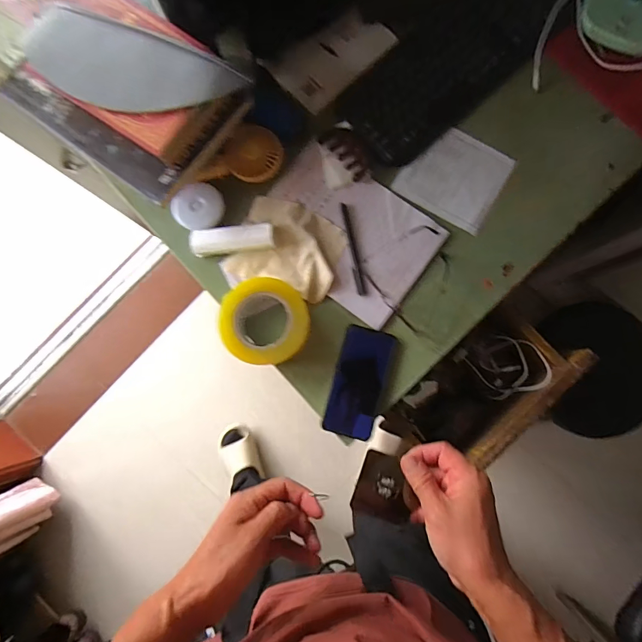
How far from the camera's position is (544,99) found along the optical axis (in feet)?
2.028

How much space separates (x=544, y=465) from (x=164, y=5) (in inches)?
54.51

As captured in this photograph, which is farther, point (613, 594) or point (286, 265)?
point (613, 594)

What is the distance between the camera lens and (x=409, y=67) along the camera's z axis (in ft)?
2.032

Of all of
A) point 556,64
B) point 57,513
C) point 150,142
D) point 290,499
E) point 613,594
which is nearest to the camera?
point 290,499

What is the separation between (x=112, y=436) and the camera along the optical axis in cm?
136.8

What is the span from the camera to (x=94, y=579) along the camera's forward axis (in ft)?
4.258

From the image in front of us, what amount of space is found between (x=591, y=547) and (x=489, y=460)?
0.858m

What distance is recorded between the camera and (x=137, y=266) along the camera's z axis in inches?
55.64

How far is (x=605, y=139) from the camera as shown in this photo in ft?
1.971

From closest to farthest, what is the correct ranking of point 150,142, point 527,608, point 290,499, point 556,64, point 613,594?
point 527,608 < point 290,499 < point 150,142 < point 556,64 < point 613,594

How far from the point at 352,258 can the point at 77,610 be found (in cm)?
137.4

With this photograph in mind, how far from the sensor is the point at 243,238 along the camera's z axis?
0.604 meters

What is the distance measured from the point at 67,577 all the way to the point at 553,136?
166.5cm

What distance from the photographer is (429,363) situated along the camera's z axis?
59.9cm

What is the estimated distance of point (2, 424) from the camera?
1.379m

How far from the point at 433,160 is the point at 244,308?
0.378 meters

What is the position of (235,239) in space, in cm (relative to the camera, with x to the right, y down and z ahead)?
(-12.5, -12.2, 60.7)

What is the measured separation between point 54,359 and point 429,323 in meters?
1.304

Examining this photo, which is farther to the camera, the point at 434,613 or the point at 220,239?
the point at 220,239

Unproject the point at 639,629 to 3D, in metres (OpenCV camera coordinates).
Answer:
(0.708, 0.683, 0.865)

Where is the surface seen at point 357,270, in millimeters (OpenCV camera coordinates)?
(57, -77, 608)

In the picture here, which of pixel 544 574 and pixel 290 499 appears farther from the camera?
pixel 544 574
